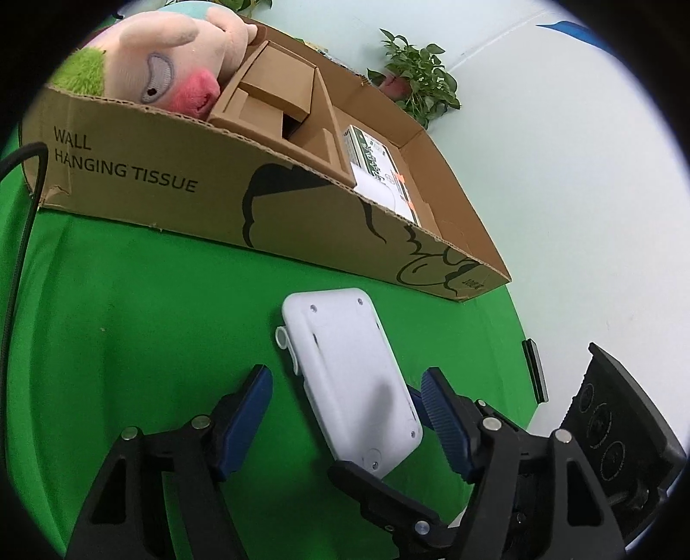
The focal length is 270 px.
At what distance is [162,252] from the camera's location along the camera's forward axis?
0.353ft

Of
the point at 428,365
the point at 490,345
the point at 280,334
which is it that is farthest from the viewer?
the point at 490,345

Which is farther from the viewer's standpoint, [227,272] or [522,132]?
[522,132]

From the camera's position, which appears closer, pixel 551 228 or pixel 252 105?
pixel 252 105

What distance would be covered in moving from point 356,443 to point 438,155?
17.58 inches

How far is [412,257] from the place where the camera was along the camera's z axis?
0.185m

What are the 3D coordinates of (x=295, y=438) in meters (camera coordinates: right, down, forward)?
(-0.026, 0.069, 0.116)

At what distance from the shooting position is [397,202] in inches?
8.52

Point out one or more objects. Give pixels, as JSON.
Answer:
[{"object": "plush pig", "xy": [173, 69]}]

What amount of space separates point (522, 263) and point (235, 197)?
76.8cm

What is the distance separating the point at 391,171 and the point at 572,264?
0.622 m

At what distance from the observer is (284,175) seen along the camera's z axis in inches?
3.84

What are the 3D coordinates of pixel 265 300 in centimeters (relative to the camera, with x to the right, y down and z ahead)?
(-4.5, 0.1, 14.1)

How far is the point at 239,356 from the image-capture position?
117 millimetres

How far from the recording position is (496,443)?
61mm

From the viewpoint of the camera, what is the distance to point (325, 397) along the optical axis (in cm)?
11.4

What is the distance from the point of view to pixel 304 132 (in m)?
0.187

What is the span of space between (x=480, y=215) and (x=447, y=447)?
0.840m
